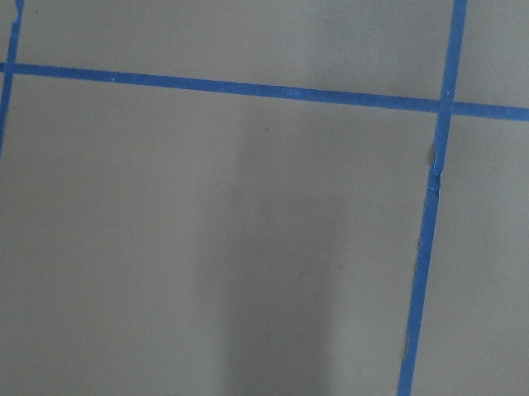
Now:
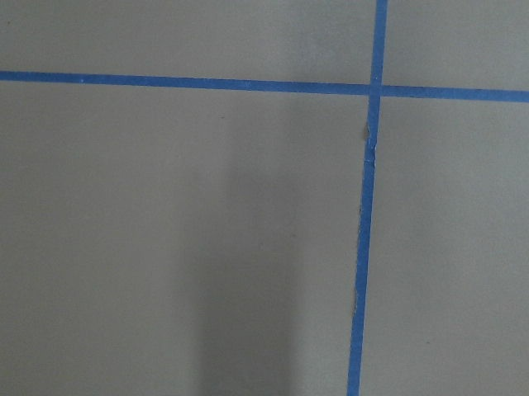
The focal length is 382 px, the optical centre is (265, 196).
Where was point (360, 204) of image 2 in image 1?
[419, 237]
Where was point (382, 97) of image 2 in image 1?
[453, 116]
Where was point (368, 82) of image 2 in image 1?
[437, 97]
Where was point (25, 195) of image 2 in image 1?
[49, 202]
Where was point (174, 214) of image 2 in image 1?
[208, 234]
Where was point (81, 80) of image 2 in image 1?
[112, 79]
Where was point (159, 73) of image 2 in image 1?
[198, 75]
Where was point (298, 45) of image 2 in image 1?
[358, 50]
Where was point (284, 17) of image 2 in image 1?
[344, 17]
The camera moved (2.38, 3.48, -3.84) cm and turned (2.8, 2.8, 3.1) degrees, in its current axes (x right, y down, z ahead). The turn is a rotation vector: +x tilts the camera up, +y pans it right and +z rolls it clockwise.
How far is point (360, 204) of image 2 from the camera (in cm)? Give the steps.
In image 1: (419, 237)
Lens distortion: small
Corrected for the turn = (419, 237) rotated by (-2.8, -2.8, -3.1) degrees = (401, 247)
Shift in y = 247 - 204 = 43 px
Pixels from centre = 247 - 196 = 51 px
Depth = (focal length * move down - pixels from centre * move ahead) / shift = (382 * 3.48 - 51 * (-3.84)) / 43 = (1329.36 - (-195.84)) / 43 = 1525.2 / 43 = 35.5 cm
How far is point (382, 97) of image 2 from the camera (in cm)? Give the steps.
In image 1: (453, 116)
Lens distortion: small
Corrected for the turn = (453, 116) rotated by (-2.8, -2.8, -3.1) degrees = (425, 128)
Shift in x = 425 - 382 = 43 px
Pixels from centre = 425 - 265 = 160 px
Depth = (focal length * move right - pixels from centre * move ahead) / shift = (382 * 2.38 - 160 * (-3.84)) / 43 = (909.16 - (-614.4)) / 43 = 1523.56 / 43 = 35.4 cm
